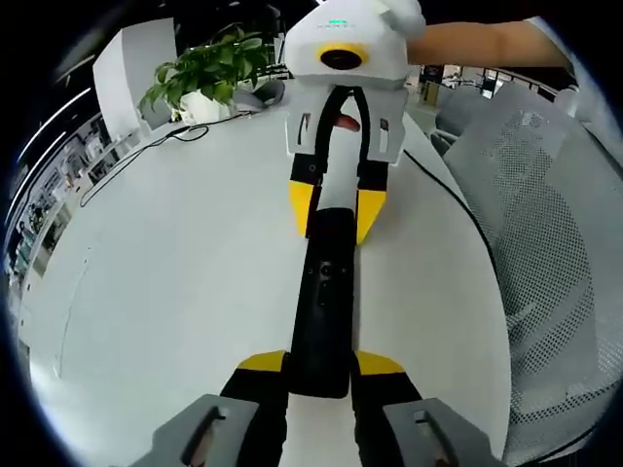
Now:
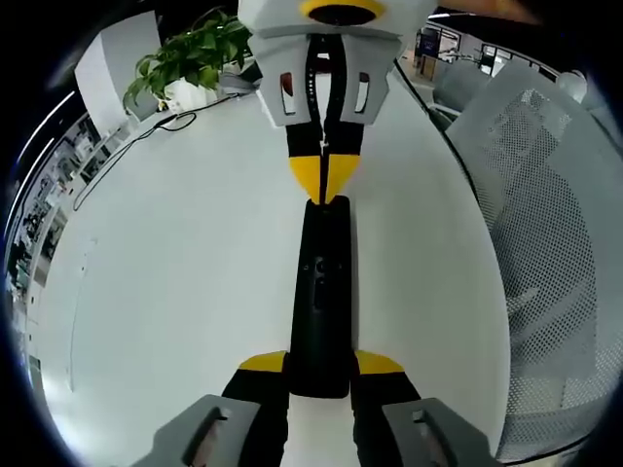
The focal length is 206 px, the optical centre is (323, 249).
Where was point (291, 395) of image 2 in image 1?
[290, 395]
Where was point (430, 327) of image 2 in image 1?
[429, 334]
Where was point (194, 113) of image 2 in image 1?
[206, 126]
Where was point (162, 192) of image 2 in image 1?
[172, 197]
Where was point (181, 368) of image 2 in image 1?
[176, 365]
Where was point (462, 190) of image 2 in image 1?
[460, 209]
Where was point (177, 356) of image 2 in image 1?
[174, 353]
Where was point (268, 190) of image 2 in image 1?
[276, 202]
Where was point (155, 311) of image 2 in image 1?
[155, 308]
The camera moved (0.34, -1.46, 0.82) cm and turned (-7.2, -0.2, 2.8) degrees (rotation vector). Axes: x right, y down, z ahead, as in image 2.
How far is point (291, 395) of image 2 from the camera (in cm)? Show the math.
Match in image 1: (290, 395)
Lens distortion: too large to triangulate
Depth by eye ≈ 11.4 cm
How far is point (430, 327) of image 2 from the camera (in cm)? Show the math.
Match in image 1: (429, 334)
Lens distortion: too large to triangulate
Depth by eye ≈ 13.1 cm
